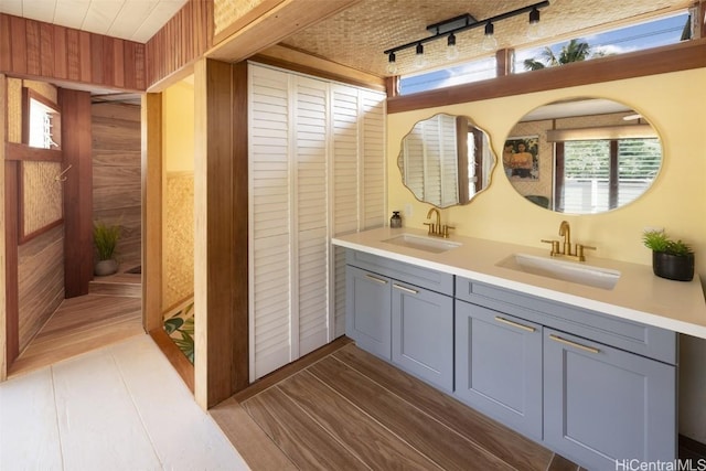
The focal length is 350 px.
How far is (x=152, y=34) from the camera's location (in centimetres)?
238

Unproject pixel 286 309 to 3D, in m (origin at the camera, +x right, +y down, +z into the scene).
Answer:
(-0.45, 0.50, 2.36)

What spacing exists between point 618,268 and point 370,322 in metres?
1.46

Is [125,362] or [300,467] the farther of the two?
[125,362]

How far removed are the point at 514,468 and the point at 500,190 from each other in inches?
61.3

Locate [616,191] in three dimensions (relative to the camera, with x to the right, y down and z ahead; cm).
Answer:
(139, -23, 183)

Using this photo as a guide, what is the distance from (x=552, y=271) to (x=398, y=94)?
1.83 metres

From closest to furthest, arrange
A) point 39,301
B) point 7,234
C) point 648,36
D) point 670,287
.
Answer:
1. point 670,287
2. point 648,36
3. point 7,234
4. point 39,301

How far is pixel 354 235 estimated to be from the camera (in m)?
2.58

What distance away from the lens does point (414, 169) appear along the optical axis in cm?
279

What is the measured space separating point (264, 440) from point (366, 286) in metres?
1.10

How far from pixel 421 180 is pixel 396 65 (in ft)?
2.90

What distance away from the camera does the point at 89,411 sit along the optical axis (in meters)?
1.94

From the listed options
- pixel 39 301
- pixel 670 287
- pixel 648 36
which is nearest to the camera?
pixel 670 287

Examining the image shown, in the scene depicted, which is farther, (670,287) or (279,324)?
(279,324)

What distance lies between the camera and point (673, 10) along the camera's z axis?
1.71m

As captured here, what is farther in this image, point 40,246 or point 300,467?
point 40,246

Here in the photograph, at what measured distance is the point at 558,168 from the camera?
2.01 m

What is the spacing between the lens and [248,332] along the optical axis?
2.15 metres

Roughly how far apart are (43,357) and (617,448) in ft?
11.3

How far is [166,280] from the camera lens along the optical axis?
3.10 meters

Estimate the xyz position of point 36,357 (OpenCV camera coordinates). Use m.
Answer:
(-2.25, 0.87, 2.47)

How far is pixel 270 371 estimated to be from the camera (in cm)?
231
